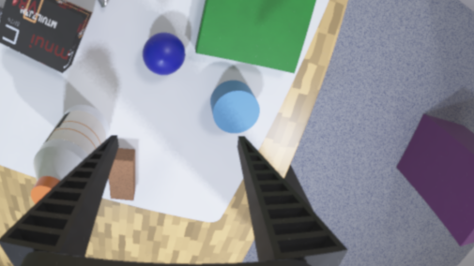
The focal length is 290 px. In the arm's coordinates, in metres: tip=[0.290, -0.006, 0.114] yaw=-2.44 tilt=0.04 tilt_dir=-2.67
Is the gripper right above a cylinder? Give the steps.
Cylinder: at (234, 107)
Where the gripper would land: (178, 79)
Gap right in the image ≈ 0.054 m
Gap up in the image ≈ -0.018 m
Image right, in the arm's axes = (cos(yaw), sin(yaw)) = (cos(-2.44), sin(-2.44)) = (-0.764, -0.645)
Image up, in the arm's axes = (-sin(yaw), cos(yaw)) = (0.645, -0.764)
Move = gap right × image right + gap up × image up = 0.054 × (-0.764, -0.645) + (-0.018) × (0.645, -0.764) = (-0.053, -0.021) m
Goal = tip + move = (0.290, -0.006) + (-0.053, -0.021) = (0.237, -0.027) m
Length of the move = √((-0.053)² + (-0.021)²) = 0.057 m
Lined up (within 0.02 m)? 0.057 ≥ 0.02, so no
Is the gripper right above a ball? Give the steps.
Ball: at (163, 53)
Where the gripper would land: (178, 79)
Gap right in the image ≈ -0.011 m
Gap up in the image ≈ 0.038 m
Image right, in the arm's axes = (cos(yaw), sin(yaw)) = (cos(-2.44), sin(-2.44)) = (-0.764, -0.645)
Image up, in the arm's axes = (-sin(yaw), cos(yaw)) = (0.645, -0.764)
Move = gap right × image right + gap up × image up = -0.011 × (-0.764, -0.645) + 0.038 × (0.645, -0.764) = (0.033, -0.022) m
Goal = tip + move = (0.290, -0.006) + (0.033, -0.022) = (0.323, -0.028) m
Length of the move = √(0.033² + (-0.022)²) = 0.040 m
Lined up (within 0.02 m)? 0.040 ≥ 0.02, so no
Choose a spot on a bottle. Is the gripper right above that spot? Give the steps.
Bottle: at (68, 146)
Where the gripper would land: (178, 79)
Gap right in the image ≈ -0.095 m
Gap up in the image ≈ -0.029 m
Image right, in the arm's axes = (cos(yaw), sin(yaw)) = (cos(-2.44), sin(-2.44)) = (-0.764, -0.645)
Image up, in the arm's axes = (-sin(yaw), cos(yaw)) = (0.645, -0.764)
Move = gap right × image right + gap up × image up = -0.095 × (-0.764, -0.645) + (-0.029) × (0.645, -0.764) = (0.054, 0.083) m
Goal = tip + move = (0.290, -0.006) + (0.054, 0.083) = (0.344, 0.077) m
Length of the move = √(0.054² + 0.083²) = 0.099 m
Lined up (within 0.02 m)? 0.099 ≥ 0.02, so no
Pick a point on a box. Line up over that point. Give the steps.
Box: at (123, 175)
Where the gripper would land: (178, 79)
Gap right in the image ≈ -0.064 m
Gap up in the image ≈ -0.104 m
Image right, in the arm's axes = (cos(yaw), sin(yaw)) = (cos(-2.44), sin(-2.44)) = (-0.764, -0.645)
Image up, in the arm's axes = (-sin(yaw), cos(yaw)) = (0.645, -0.764)
Move = gap right × image right + gap up × image up = -0.064 × (-0.764, -0.645) + (-0.104) × (0.645, -0.764) = (-0.018, 0.121) m
Goal = tip + move = (0.290, -0.006) + (-0.018, 0.121) = (0.272, 0.115) m
Length of the move = √((-0.018)² + 0.121²) = 0.122 m
Lined up before moving (within 0.02 m)? 0.122 ≥ 0.02, so no
